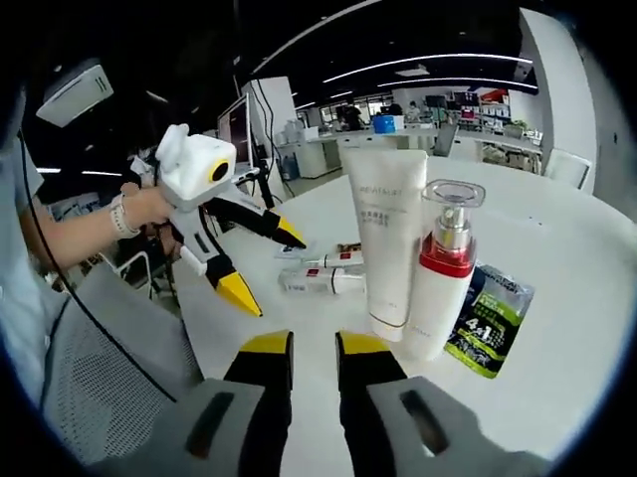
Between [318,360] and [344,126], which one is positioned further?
[344,126]

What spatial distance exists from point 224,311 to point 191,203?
7.41 inches

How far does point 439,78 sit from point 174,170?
6184 millimetres

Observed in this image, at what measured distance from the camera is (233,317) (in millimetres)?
277

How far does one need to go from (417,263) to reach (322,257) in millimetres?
197

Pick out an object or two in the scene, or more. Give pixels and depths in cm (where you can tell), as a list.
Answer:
- dark green sachet (493, 318)
- red collar (443, 268): 10.9 cm
- mesh chair (100, 368)
- tall white tube (386, 238): 14.2 cm

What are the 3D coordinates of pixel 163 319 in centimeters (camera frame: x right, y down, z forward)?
(-25.2, 13.5, 26.1)

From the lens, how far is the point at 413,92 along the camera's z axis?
13.376 feet

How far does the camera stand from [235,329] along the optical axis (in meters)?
0.256

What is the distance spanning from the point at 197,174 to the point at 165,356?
26.2 centimetres

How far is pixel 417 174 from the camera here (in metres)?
0.110

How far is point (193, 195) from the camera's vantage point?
0.171 metres

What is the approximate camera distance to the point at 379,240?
147mm

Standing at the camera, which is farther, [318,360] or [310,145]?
[310,145]

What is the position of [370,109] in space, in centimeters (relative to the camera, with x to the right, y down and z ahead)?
(145.2, -343.7, 470.6)

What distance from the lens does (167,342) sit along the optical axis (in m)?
0.234

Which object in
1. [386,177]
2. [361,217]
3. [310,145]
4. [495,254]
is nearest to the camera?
[386,177]

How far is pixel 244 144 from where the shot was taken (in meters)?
0.576
